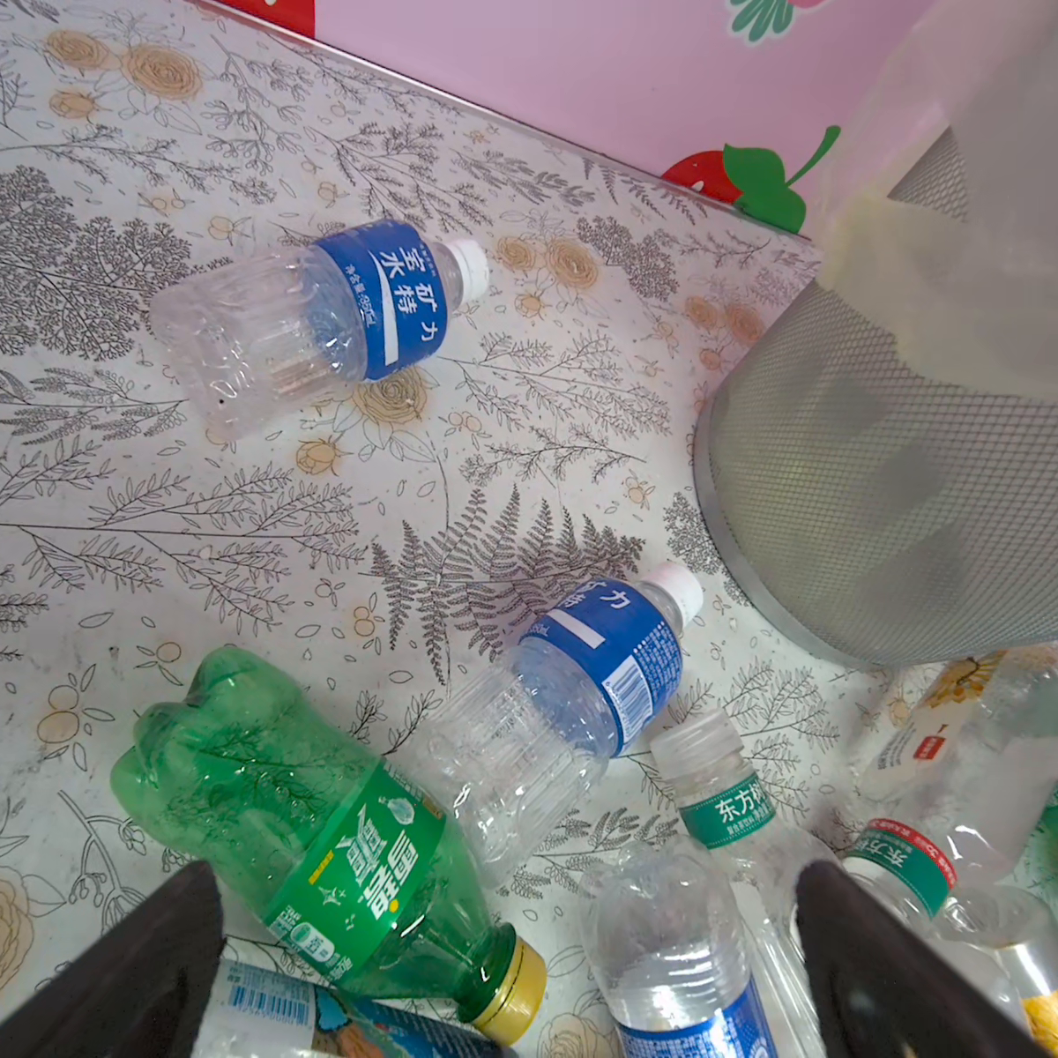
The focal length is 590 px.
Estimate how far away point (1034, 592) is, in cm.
25.7
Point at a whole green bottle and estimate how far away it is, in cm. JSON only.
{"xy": [247, 784], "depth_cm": 18.8}
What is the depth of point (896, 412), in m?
0.26
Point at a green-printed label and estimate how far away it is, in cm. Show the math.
Pixel: (364, 868)
Edge pixels: (315, 842), (401, 904)
Span in the image = √((401 − 315)² + (904 − 842)²) = 106 px
Actual span ≈ 3.3 cm
Depth = focal length × actual span ÷ span in the image = 590 × 3.3 ÷ 106 = 18.4 cm
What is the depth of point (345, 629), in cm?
27.1
